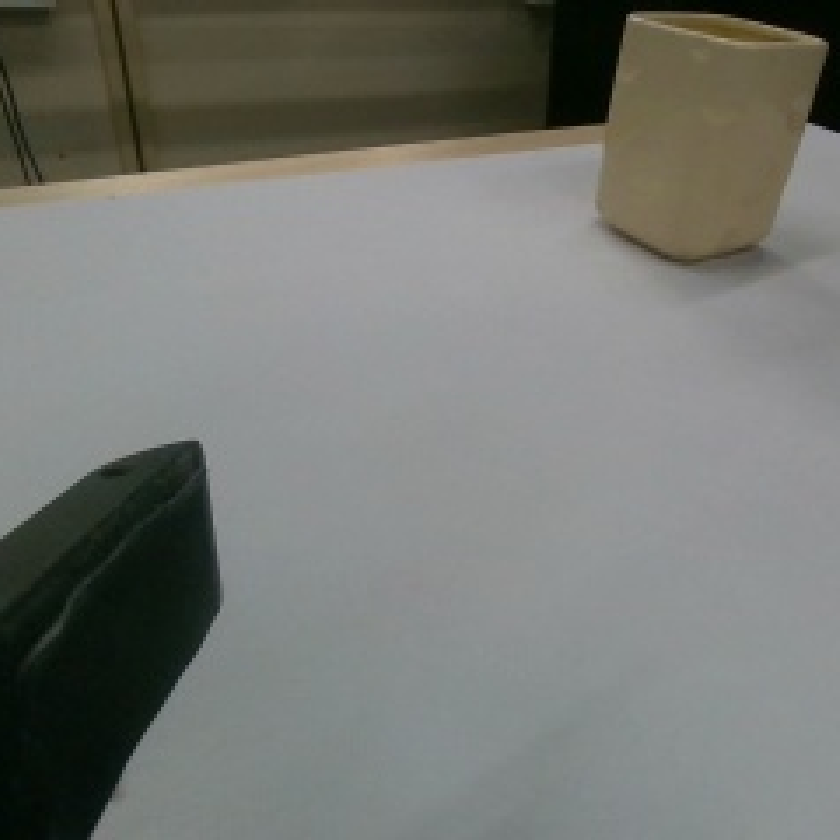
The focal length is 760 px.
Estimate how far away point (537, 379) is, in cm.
29.6
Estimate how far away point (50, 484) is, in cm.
22.4
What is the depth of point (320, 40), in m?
1.491
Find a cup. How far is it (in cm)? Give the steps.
Pixel: (705, 131)
Endpoints: (609, 114), (793, 160)
Apparent span = sqrt((793 - 609)^2 + (160 - 114)^2) = 190 px
Physical span ≈ 9.7 cm
Depth = focal length * physical span / apparent span = 760 * 9.7 / 190 = 38.8 cm
